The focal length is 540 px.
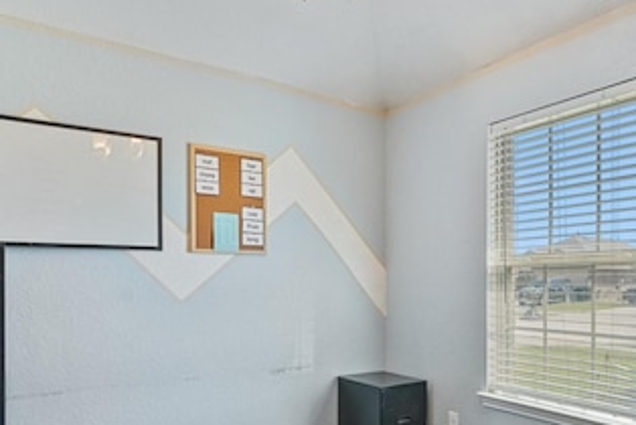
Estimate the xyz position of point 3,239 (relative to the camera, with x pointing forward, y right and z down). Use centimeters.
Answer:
(264, -138, 15)

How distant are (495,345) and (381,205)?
51.4 inches

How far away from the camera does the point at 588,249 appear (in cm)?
243

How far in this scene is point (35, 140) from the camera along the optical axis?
2762 mm

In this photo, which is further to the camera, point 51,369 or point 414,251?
point 414,251

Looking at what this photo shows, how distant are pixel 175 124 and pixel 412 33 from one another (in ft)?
4.56

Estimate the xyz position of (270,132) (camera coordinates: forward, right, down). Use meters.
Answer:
(3.39, -0.25, -0.45)

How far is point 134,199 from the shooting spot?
294 centimetres

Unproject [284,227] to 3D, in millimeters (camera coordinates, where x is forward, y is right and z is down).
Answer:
(3366, -179, 111)

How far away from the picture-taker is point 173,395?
2920 mm

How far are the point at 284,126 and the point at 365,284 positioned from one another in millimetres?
1133

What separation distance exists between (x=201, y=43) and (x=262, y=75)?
0.40 metres

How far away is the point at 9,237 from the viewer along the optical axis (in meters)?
2.65

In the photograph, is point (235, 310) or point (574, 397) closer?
point (574, 397)

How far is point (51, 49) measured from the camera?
9.39 ft

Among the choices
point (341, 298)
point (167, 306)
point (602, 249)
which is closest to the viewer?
point (602, 249)

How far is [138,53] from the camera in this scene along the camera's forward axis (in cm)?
305

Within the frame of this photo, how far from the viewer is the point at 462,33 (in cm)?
294

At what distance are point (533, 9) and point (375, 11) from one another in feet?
3.01

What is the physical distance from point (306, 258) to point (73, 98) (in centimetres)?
147

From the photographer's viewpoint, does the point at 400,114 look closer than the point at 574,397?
No

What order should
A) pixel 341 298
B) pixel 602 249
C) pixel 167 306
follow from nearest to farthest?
1. pixel 602 249
2. pixel 167 306
3. pixel 341 298

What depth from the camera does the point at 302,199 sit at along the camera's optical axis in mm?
3449
